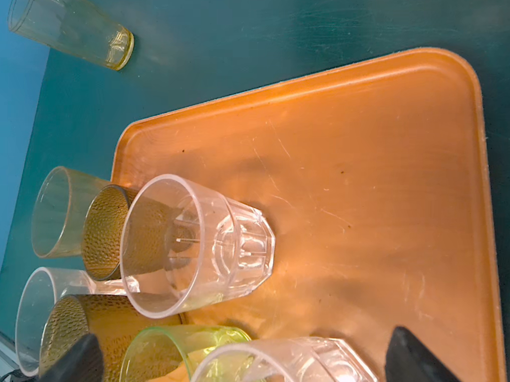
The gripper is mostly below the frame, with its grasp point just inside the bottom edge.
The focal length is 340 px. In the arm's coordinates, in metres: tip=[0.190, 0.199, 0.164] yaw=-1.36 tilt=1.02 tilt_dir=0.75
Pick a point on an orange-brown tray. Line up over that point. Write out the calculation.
Orange-brown tray: at (376, 193)
Spot straight below the gripper: (393, 314)
Gap right in the picture ≈ 0.001 m
Gap up in the picture ≈ 0.070 m
Picture right, in the arm's axes = (cos(yaw), sin(yaw)) = (cos(-1.36), sin(-1.36)) = (0.209, -0.978)
Picture up, in the arm's axes = (-sin(yaw), cos(yaw)) = (0.978, 0.209)
Move = gap right × picture right + gap up × picture up = 0.001 × (0.209, -0.978) + 0.070 × (0.978, 0.209) = (0.069, 0.014) m
Target = tip + move = (0.190, 0.199) + (0.069, 0.014) = (0.259, 0.213) m
Length of the move = √(0.069² + 0.014²) = 0.070 m
Lined up to begin with (within 0.02 m)? 0.070 ≥ 0.02, so no
